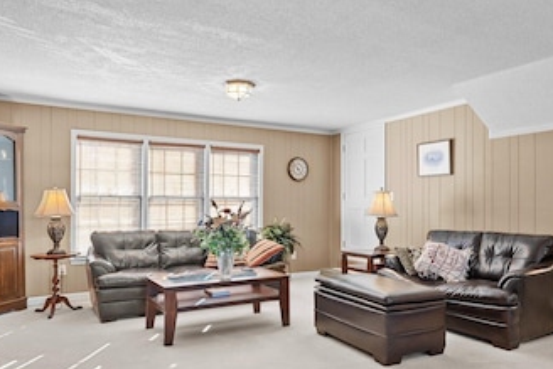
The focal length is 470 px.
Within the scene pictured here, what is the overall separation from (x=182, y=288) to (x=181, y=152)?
3.13 meters

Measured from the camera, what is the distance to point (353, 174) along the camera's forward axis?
7.70 m

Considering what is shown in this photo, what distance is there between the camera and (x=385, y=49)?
13.2 ft

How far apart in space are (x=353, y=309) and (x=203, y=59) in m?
2.56

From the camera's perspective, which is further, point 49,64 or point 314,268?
point 314,268

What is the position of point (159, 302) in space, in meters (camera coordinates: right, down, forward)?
(-1.09, 1.13, 4.40)

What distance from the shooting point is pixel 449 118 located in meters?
6.01

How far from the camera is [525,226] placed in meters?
4.98

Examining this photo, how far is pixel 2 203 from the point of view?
5149 mm

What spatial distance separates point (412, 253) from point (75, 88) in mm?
4205

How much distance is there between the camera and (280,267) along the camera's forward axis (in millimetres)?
5441

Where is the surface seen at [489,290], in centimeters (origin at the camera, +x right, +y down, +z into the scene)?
(184, 92, 384)

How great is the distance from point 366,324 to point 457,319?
1076 mm

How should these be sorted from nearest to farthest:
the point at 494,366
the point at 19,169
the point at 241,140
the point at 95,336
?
the point at 494,366
the point at 95,336
the point at 19,169
the point at 241,140

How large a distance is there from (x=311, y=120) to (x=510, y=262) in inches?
148

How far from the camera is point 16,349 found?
3851 millimetres

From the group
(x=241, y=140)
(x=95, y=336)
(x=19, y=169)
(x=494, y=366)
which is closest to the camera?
(x=494, y=366)

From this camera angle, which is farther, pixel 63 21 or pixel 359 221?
pixel 359 221

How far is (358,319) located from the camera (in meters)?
3.66

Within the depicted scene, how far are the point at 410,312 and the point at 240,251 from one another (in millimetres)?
1973

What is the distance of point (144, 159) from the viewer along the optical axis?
21.6 feet

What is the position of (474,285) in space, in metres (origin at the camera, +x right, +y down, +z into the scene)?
(1.81, 0.93, 4.10)

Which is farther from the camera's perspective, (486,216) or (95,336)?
(486,216)
